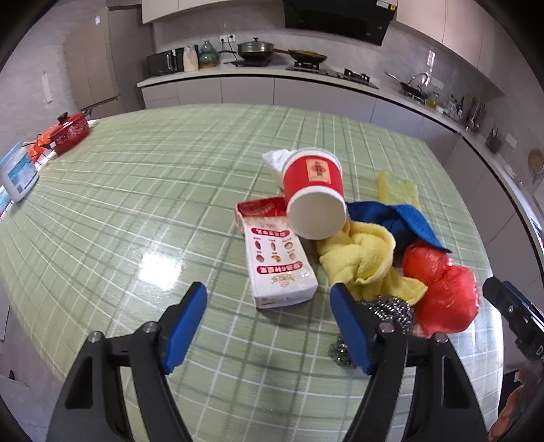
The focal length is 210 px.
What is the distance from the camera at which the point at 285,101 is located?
1.348 metres

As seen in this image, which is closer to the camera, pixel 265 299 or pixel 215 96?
pixel 265 299

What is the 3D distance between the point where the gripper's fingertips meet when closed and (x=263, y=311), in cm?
5.3

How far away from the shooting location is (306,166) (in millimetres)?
187

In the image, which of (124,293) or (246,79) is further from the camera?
(246,79)

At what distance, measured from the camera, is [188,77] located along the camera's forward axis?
4.328 ft

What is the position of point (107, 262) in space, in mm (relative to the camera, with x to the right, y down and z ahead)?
(-186, 36, 190)

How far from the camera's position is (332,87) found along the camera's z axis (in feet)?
3.832

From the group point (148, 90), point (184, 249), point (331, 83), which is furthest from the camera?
point (148, 90)

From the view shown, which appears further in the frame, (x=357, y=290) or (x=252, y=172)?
(x=252, y=172)

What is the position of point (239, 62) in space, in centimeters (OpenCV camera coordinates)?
(-22.0, -141.7, 130.1)

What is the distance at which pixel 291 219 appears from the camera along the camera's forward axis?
0.586 ft

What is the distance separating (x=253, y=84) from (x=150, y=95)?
41.24 inches

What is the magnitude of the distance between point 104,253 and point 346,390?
0.294 metres

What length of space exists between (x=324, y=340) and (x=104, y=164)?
0.482 m

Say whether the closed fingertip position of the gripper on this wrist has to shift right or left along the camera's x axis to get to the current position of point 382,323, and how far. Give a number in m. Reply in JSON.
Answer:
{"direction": "right", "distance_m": 0.050}

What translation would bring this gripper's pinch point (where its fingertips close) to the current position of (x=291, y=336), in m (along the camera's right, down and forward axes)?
(0.022, 0.053, 0.027)

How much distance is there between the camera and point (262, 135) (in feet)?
1.182

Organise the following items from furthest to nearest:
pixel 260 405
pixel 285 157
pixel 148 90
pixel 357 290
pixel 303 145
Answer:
pixel 148 90, pixel 303 145, pixel 285 157, pixel 357 290, pixel 260 405

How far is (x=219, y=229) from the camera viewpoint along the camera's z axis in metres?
0.225

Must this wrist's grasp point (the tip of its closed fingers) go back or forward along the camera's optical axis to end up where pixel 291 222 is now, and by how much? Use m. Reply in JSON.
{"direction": "forward", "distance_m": 0.050}

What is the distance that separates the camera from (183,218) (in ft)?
0.765

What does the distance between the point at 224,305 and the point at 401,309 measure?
0.490 feet

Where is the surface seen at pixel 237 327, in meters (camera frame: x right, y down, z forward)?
(-0.025, 0.080, 0.161)

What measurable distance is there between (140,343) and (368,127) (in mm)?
573

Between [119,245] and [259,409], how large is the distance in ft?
0.749

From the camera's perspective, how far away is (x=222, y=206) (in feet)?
0.806
